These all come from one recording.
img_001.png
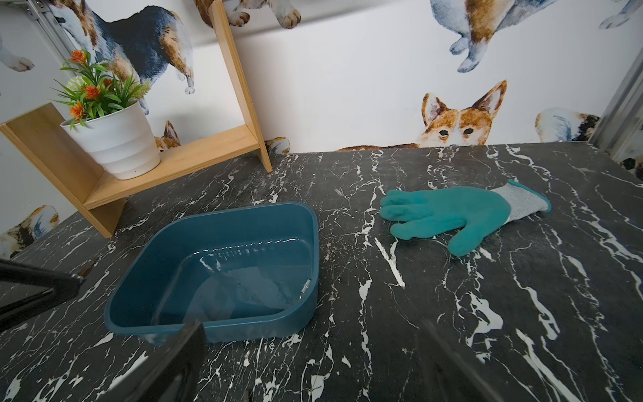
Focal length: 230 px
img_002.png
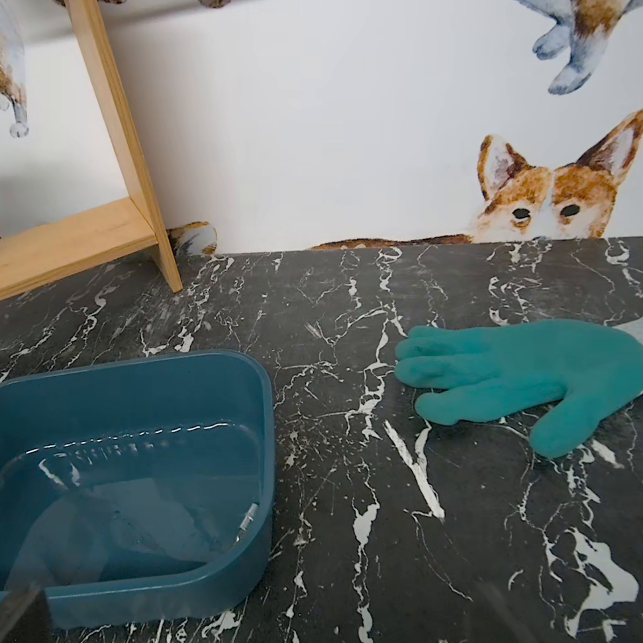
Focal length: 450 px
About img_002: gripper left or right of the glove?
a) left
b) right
a
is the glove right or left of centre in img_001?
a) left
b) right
b
